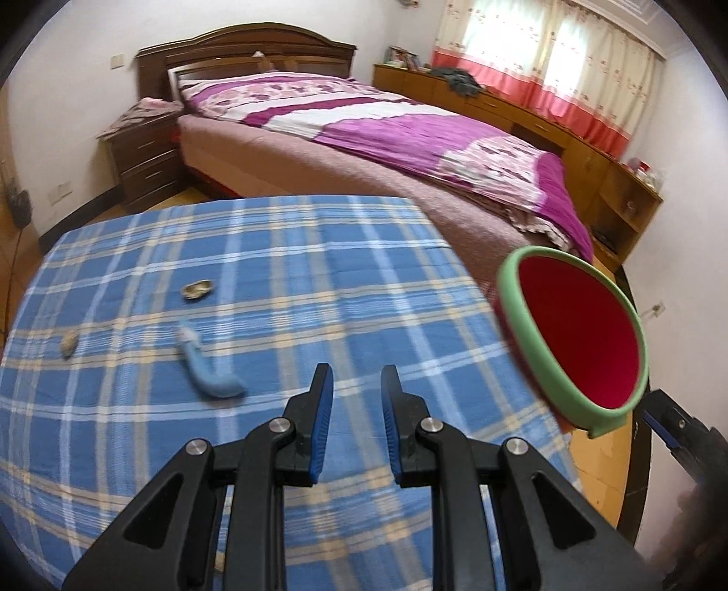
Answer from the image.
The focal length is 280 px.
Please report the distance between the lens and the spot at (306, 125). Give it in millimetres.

851 mm

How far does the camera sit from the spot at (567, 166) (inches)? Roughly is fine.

75 in

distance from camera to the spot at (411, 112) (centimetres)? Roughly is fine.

135 cm

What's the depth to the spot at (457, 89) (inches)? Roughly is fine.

84 in

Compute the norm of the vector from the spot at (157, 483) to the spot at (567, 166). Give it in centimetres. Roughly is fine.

308 cm

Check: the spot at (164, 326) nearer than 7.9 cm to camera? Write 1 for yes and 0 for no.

0

